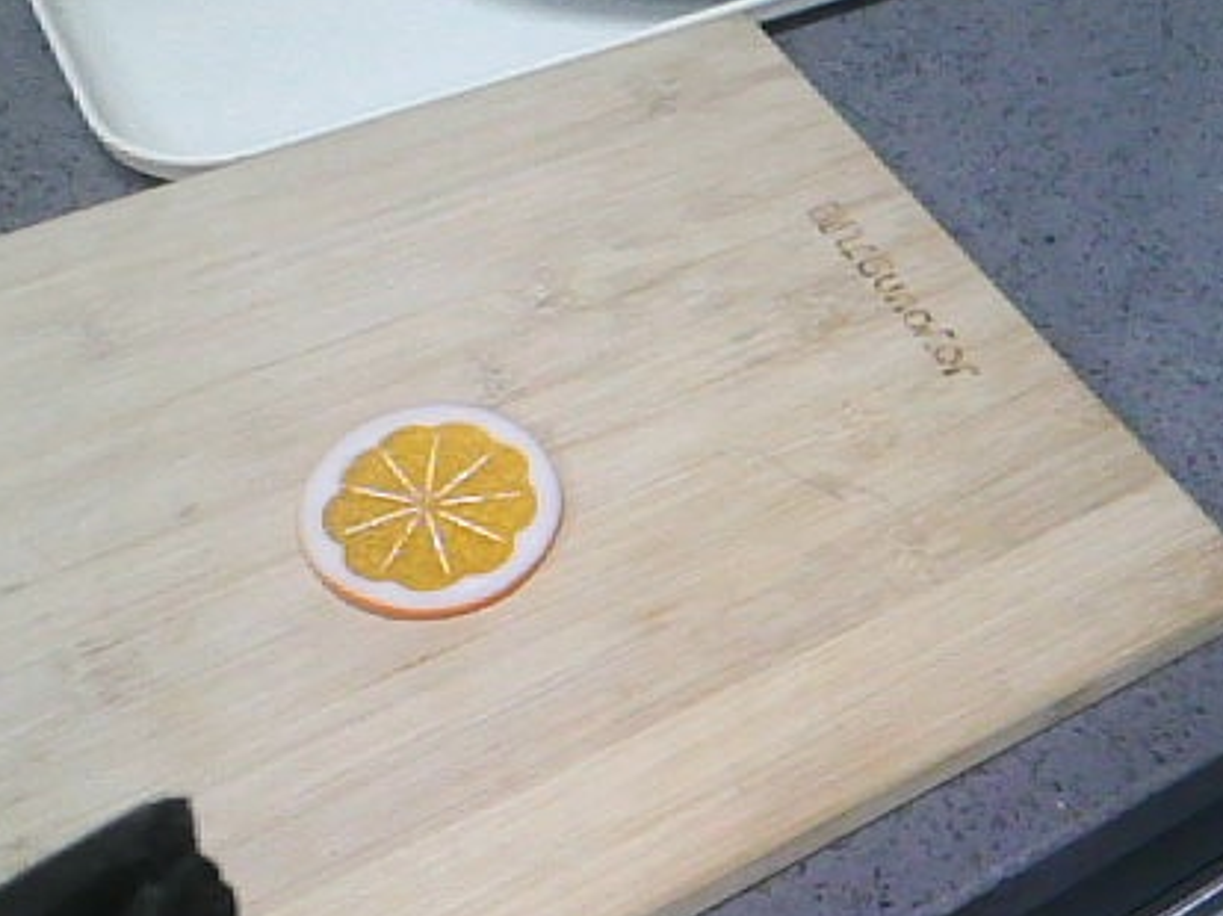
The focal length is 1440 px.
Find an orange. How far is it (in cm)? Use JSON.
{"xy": [432, 506], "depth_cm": 32.5}
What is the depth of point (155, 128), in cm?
41.3
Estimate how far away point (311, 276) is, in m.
0.367
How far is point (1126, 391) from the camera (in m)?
0.373
